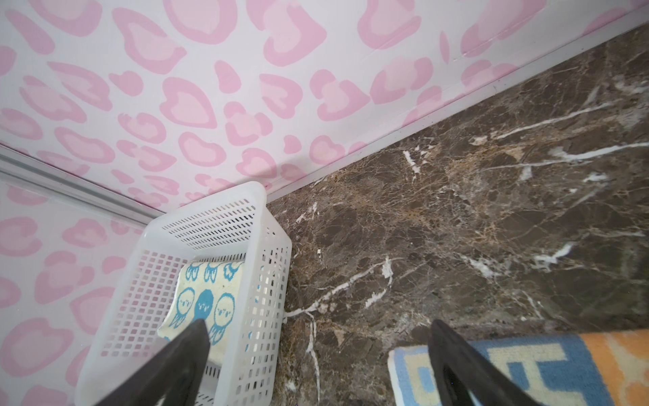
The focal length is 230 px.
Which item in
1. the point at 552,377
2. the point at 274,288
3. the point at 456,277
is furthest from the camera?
the point at 274,288

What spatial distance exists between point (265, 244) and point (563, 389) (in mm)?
257

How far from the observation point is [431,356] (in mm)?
93

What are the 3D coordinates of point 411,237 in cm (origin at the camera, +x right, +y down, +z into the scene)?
(10.5, 3.5, 24.9)

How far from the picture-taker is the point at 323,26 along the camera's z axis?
0.240 metres

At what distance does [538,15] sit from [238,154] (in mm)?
401

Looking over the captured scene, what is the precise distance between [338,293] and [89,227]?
483mm

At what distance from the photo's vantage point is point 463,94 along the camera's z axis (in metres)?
0.296

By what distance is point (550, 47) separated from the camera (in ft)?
0.838

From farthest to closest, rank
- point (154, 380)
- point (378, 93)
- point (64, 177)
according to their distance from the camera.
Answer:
point (64, 177), point (378, 93), point (154, 380)

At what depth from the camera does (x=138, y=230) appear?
1.614ft

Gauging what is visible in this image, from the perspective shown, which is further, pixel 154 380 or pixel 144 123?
pixel 144 123

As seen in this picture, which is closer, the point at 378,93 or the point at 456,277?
the point at 456,277

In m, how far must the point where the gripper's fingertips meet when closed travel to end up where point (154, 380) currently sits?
0.054

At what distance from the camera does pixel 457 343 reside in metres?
0.077

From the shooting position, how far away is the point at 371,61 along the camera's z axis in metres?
0.267

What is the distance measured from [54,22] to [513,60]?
0.502 meters

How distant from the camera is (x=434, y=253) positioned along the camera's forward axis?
22.9cm

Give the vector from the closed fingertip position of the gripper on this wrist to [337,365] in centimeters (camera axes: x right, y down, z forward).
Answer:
(2.4, 10.9, 14.6)

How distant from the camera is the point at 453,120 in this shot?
277 millimetres

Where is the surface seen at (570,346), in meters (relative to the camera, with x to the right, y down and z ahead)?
(0.168, 0.088, 0.150)

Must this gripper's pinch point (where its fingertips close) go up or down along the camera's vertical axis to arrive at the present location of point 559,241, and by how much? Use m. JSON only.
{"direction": "up", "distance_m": 0.022}

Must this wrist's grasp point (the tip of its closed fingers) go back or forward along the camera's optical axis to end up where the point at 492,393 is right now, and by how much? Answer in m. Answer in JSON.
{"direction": "back", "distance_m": 0.034}

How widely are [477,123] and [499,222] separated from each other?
0.112 meters

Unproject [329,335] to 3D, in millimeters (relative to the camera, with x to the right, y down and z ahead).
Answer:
(15, 140, 258)

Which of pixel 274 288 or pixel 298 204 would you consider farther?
pixel 298 204

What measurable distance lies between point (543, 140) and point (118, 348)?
2.059 feet
